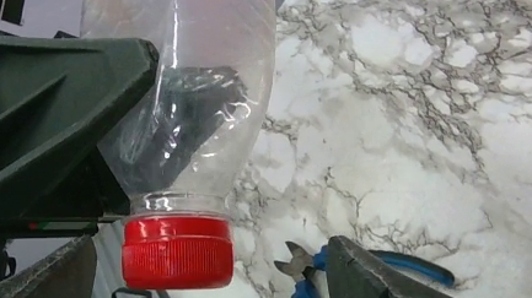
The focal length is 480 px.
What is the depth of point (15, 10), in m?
0.247
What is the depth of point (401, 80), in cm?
43.3
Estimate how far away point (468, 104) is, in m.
0.374
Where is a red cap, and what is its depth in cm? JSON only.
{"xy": [178, 252], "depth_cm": 13.3}
